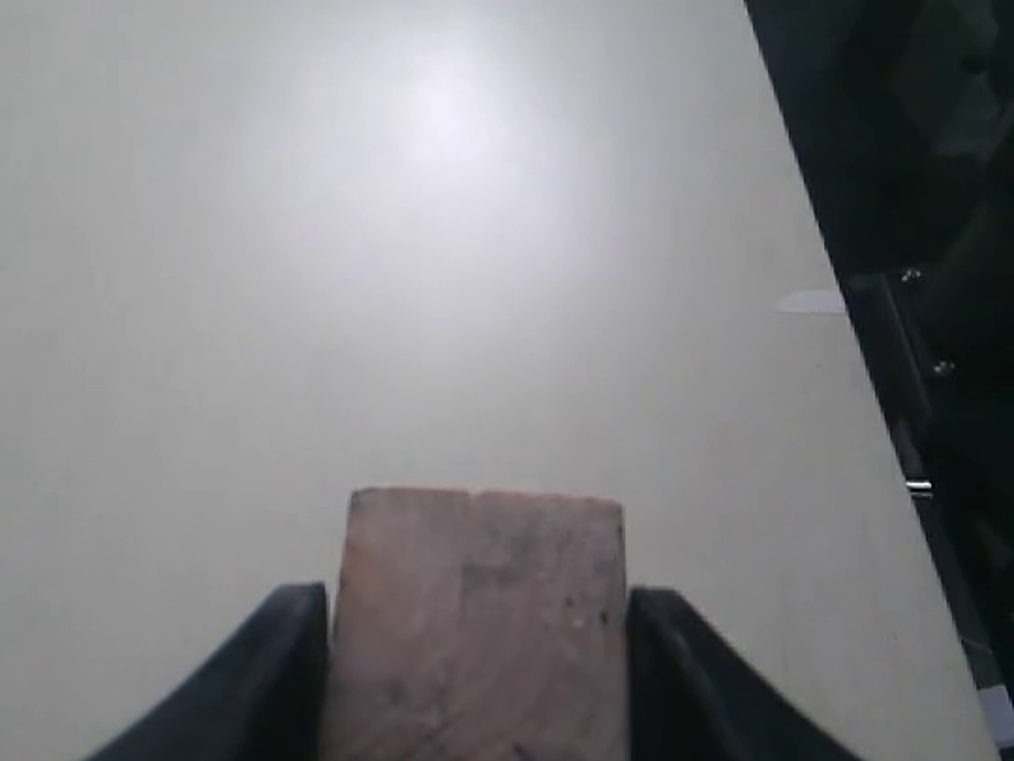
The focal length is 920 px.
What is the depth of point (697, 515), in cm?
46.2
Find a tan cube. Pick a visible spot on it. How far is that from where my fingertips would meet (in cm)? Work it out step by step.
Where the fingertips would meet: pixel (488, 655), depth ≈ 12.0 cm
Tan cube: pixel (481, 581), depth ≈ 11.4 cm
Forward = object depth − fingertip depth = 11.4 − 12.0 = -0.6 cm
Right of the fingertips ≈ -0.1 cm
Down from the fingertips ≈ -1.1 cm
Total distance = √(forward² + right² + down²) = √((-0.6)² + (-0.1)² + (-1.1)²) = 1.3 cm
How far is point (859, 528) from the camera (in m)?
0.463
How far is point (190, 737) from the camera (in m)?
0.084
